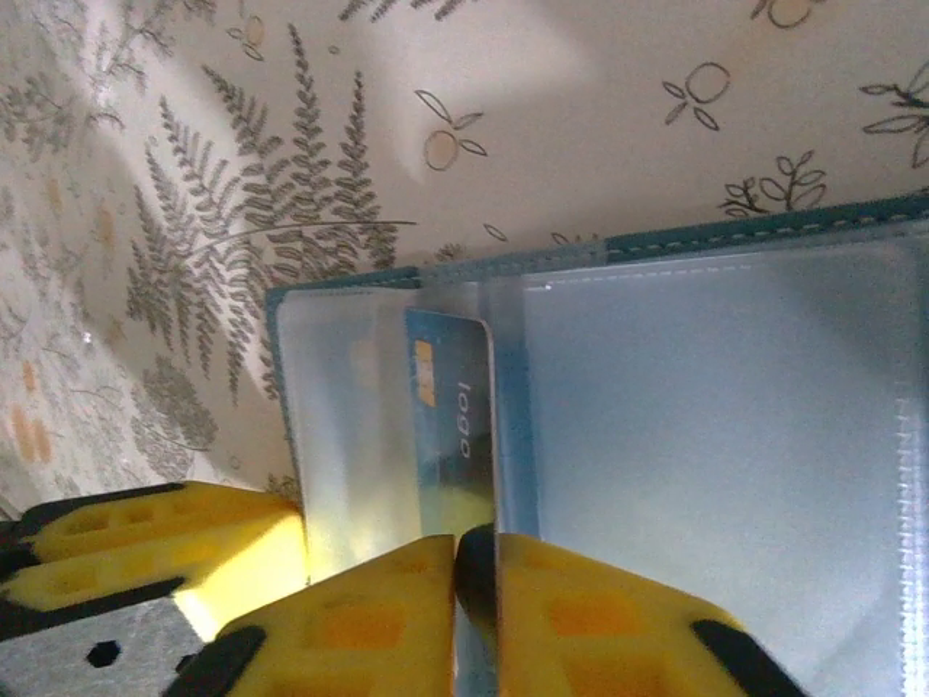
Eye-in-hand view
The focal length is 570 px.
[request] whats the distance to the blue VIP card at 450,347 from the gripper fingers
(Unit: inches)
[reply] 1.5 inches.
